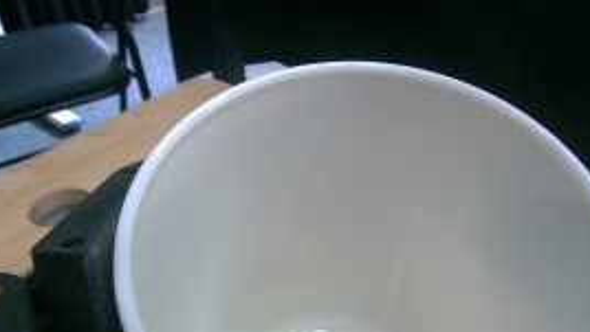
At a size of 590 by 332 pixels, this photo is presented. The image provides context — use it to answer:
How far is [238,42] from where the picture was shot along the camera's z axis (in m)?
1.451

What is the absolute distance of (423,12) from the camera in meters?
1.157

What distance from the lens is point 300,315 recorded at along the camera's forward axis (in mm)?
124

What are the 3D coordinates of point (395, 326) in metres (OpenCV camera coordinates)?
(0.026, 0.042, 0.122)

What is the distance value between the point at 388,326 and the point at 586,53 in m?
1.042

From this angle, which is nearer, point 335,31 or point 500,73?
point 500,73

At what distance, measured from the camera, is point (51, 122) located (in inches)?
63.95

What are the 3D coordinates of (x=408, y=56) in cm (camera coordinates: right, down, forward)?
(29.2, -28.3, 122.6)

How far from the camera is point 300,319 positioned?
0.125 meters

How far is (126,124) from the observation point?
1.642ft

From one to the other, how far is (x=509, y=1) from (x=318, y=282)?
3.557 ft

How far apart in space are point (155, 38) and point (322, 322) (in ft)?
7.483

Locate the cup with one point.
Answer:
(368, 249)

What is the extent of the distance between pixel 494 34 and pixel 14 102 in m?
1.006

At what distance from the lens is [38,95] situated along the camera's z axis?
923 millimetres

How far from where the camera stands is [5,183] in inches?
16.63
